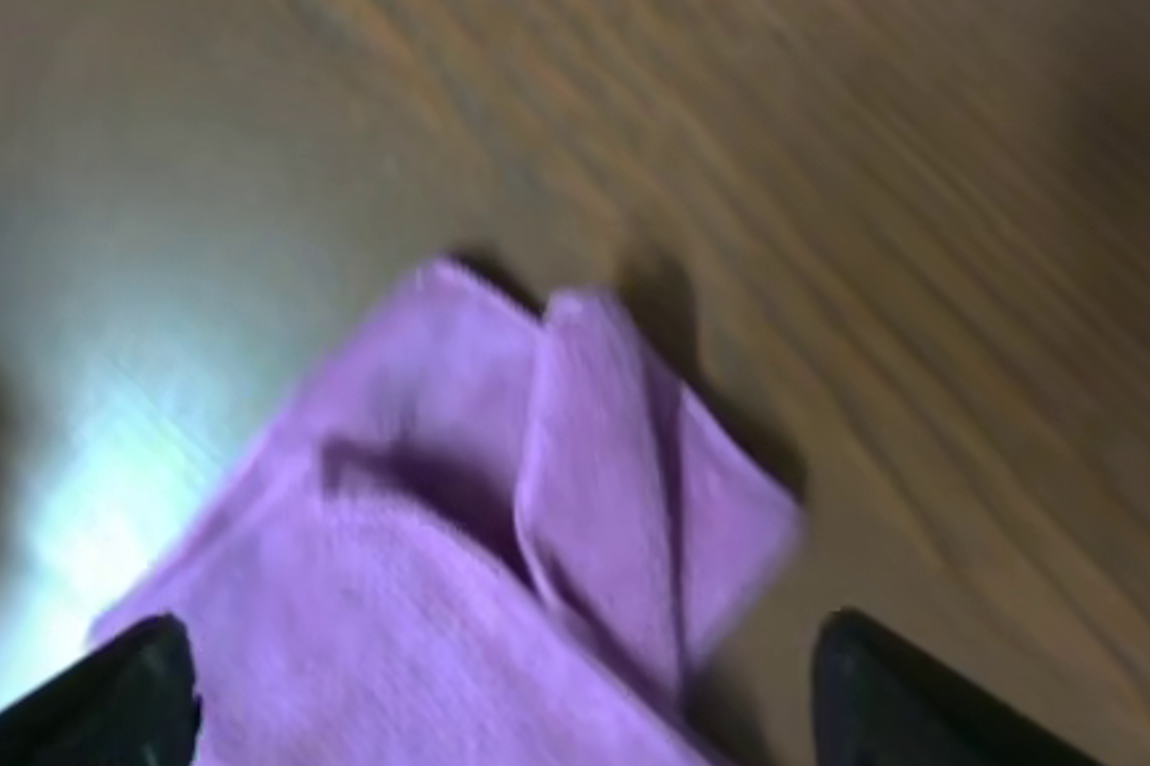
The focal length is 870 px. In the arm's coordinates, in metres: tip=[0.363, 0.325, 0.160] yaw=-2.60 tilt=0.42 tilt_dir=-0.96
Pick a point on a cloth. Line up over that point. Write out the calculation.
Cloth: pixel (484, 548)
Going straight down, the gripper lands at: (512, 473)
Offset right in the picture ~ -0.008 m
Offset up in the picture ~ -0.023 m
Picture right, in the arm's axes = (cos(yaw), sin(yaw)) = (cos(-2.60), sin(-2.60)) = (-0.857, -0.516)
Picture up, in the arm's axes = (-sin(yaw), cos(yaw)) = (0.516, -0.857)
Move = offset right * picture right + offset up * picture up = -0.008 * (-0.857, -0.516) + (-0.023) * (0.516, -0.857) = (-0.005, 0.024) m
Target = tip + move = (0.363, 0.325) + (-0.005, 0.024) = (0.358, 0.349) m
Distance to move = sqrt((-0.005)**2 + 0.024**2) = 0.025 m
Lined up to begin with (within 0.02 m)? 0.025 >= 0.02, so no
